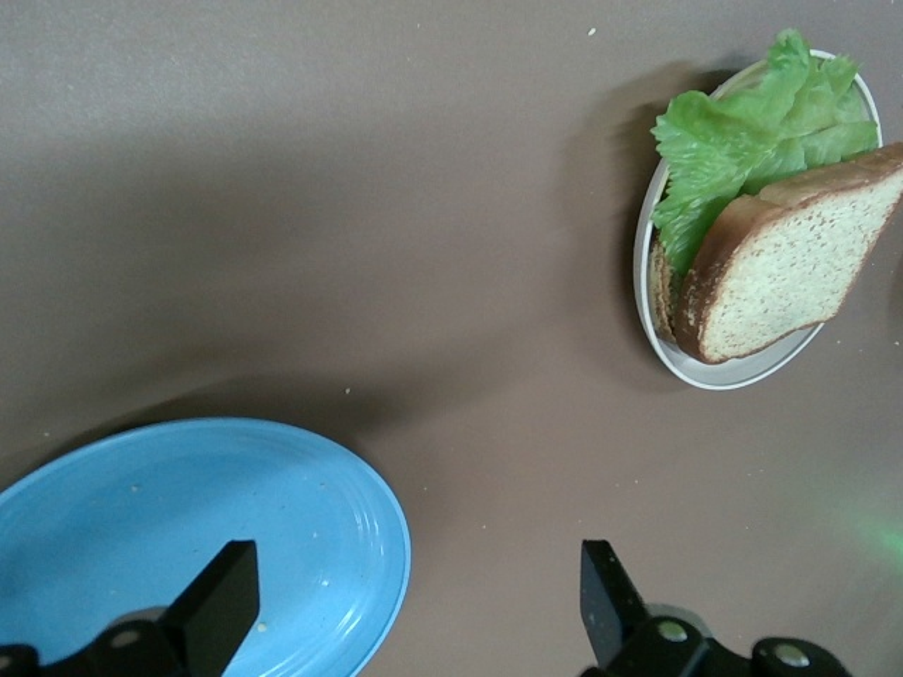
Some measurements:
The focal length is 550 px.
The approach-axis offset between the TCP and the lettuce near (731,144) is 12 cm.
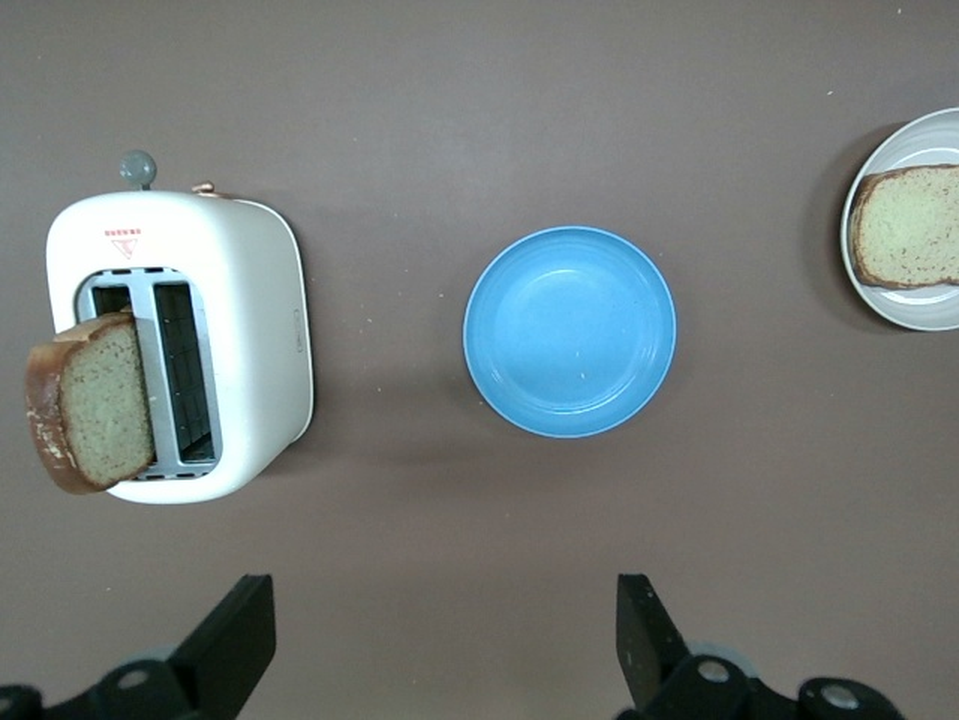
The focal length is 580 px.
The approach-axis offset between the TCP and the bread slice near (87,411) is 19 cm.
